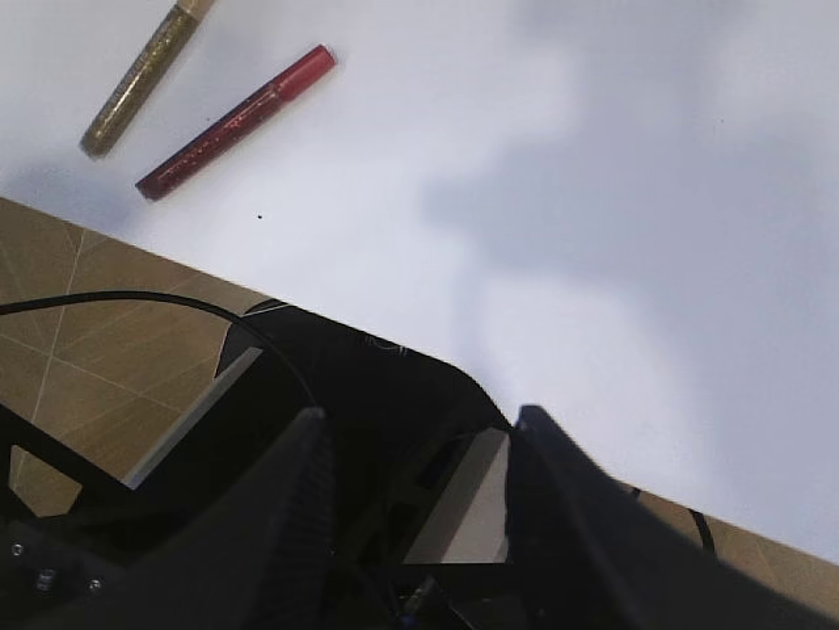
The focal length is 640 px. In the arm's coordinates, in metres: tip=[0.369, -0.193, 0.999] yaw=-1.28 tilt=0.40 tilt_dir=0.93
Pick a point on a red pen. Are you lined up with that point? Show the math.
Red pen: pixel (292, 82)
Going straight down, the gripper lands at: (508, 296)
Error right in the picture ≈ -0.113 m
Error up in the picture ≈ 0.110 m
Picture right, in the arm's axes = (cos(yaw), sin(yaw)) = (cos(-1.28), sin(-1.28)) = (0.287, -0.958)
Picture up, in the arm's axes = (-sin(yaw), cos(yaw)) = (0.958, 0.287)
Move = error right * picture right + error up * picture up = -0.113 * (0.287, -0.958) + 0.110 * (0.958, 0.287) = (0.073, 0.140) m
Goal = tip + move = (0.369, -0.193) + (0.073, 0.140) = (0.442, -0.053) m
Distance to move = sqrt(0.073^2 + 0.140^2) = 0.158 m
Lined up (within 0.02 m)? 0.158 >= 0.02, so no
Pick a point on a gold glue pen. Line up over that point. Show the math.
Gold glue pen: pixel (178, 25)
Going straight down, the gripper lands at: (508, 296)
Error right in the picture ≈ -0.180 m
Error up in the picture ≈ 0.144 m
Picture right, in the arm's axes = (cos(yaw), sin(yaw)) = (cos(-1.28), sin(-1.28)) = (0.287, -0.958)
Picture up, in the arm's axes = (-sin(yaw), cos(yaw)) = (0.958, 0.287)
Move = error right * picture right + error up * picture up = -0.180 * (0.287, -0.958) + 0.144 * (0.958, 0.287) = (0.086, 0.214) m
Goal = tip + move = (0.369, -0.193) + (0.086, 0.214) = (0.455, 0.021) m
Distance to move = sqrt(0.086^2 + 0.214^2) = 0.231 m
Lined up before moving (within 0.02 m)? 0.231 >= 0.02, so no
